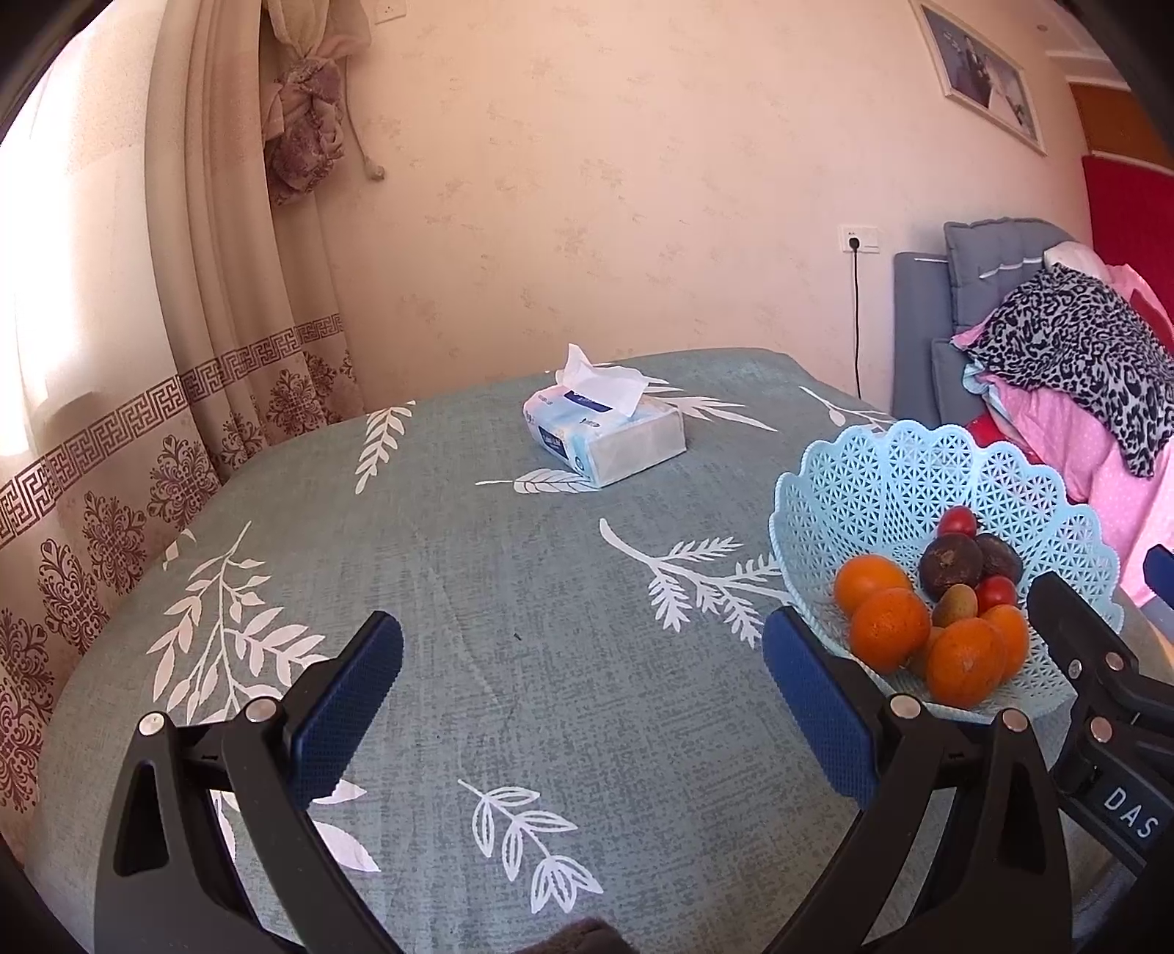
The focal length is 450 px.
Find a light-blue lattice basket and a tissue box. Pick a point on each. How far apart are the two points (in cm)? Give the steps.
Light-blue lattice basket: pixel (866, 492), depth ≈ 24.7 cm
Tissue box: pixel (605, 445), depth ≈ 33.7 cm
Offset across the image ≈ 16.6 cm
Depth offset = 33.7 - 24.7 = 9.0 cm
Distance = √(offset across the image² + depth offset²) = √(16.6² + 9.0²) = 18.9 cm
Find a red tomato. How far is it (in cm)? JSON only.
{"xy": [960, 518], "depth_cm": 19.4}
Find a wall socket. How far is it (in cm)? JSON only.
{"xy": [870, 236], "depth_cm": 107.1}
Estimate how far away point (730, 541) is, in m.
0.274
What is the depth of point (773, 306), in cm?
115.2
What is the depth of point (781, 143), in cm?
92.3
